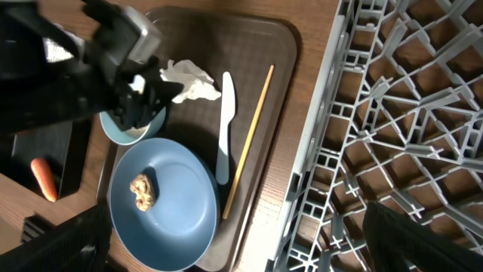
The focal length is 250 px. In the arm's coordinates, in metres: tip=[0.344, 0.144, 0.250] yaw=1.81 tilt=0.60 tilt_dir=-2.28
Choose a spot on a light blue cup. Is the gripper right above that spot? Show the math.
Light blue cup: pixel (128, 138)
Where the gripper would land: (302, 176)
Error right in the picture ≈ -0.294 m
Error up in the picture ≈ 0.043 m
Picture right, in the arm's axes = (cos(yaw), sin(yaw)) = (cos(1.81), sin(1.81)) = (-0.237, 0.972)
Picture up, in the arm's axes = (-sin(yaw), cos(yaw)) = (-0.972, -0.237)
Move = error right · picture right + error up · picture up = -0.294 · (-0.237, 0.972) + 0.043 · (-0.972, -0.237) = (0.028, -0.296) m
Target = tip + move = (0.344, 0.144) + (0.028, -0.296) = (0.372, -0.152) m
Distance to move = √(0.028² + (-0.296)²) = 0.297 m
Lined up (within 0.02 m)? 0.297 ≥ 0.02, so no
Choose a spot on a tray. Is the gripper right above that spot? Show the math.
Tray: pixel (235, 44)
Where the gripper would land: (302, 176)
Error right in the picture ≈ -0.109 m
Error up in the picture ≈ 0.186 m
Picture right, in the arm's axes = (cos(yaw), sin(yaw)) = (cos(1.81), sin(1.81)) = (-0.237, 0.972)
Picture up, in the arm's axes = (-sin(yaw), cos(yaw)) = (-0.972, -0.237)
Move = error right · picture right + error up · picture up = -0.109 · (-0.237, 0.972) + 0.186 · (-0.972, -0.237) = (-0.155, -0.150) m
Target = tip + move = (0.344, 0.144) + (-0.155, -0.150) = (0.189, -0.006) m
Distance to move = √((-0.155)² + (-0.150)²) = 0.216 m
Lined up (within 0.02 m)? 0.216 ≥ 0.02, so no
